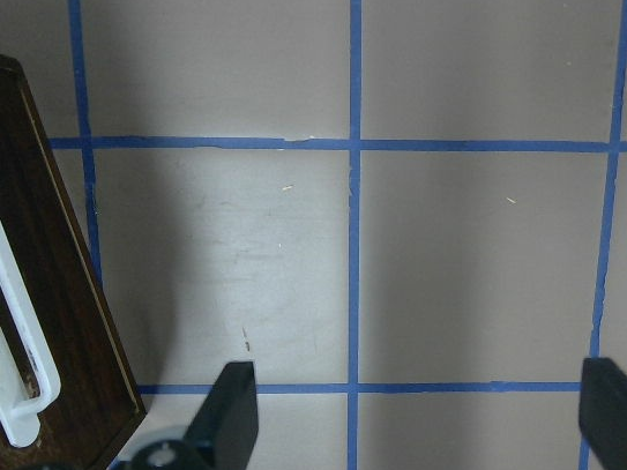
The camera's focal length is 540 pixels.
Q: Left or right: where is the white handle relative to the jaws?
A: left
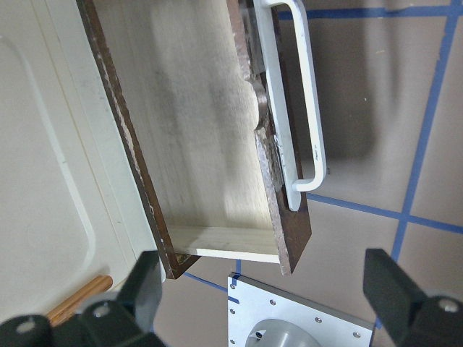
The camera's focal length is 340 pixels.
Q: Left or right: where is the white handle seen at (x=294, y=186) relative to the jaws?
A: right
